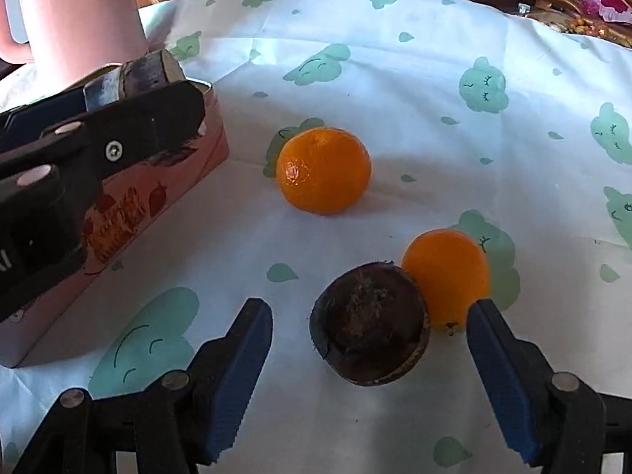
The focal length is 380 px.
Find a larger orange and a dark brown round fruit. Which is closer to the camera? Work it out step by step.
Larger orange: at (322, 168), depth ~ 17.3 cm
Dark brown round fruit: at (370, 324), depth ~ 11.0 cm
Comparison: 11.0 < 17.3
Answer: dark brown round fruit
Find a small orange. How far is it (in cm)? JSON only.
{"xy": [446, 275], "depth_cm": 13.4}
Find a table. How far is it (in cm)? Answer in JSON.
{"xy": [424, 79], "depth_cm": 30.9}
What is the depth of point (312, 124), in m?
0.26
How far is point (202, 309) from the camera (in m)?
0.15
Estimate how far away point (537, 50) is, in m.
0.30
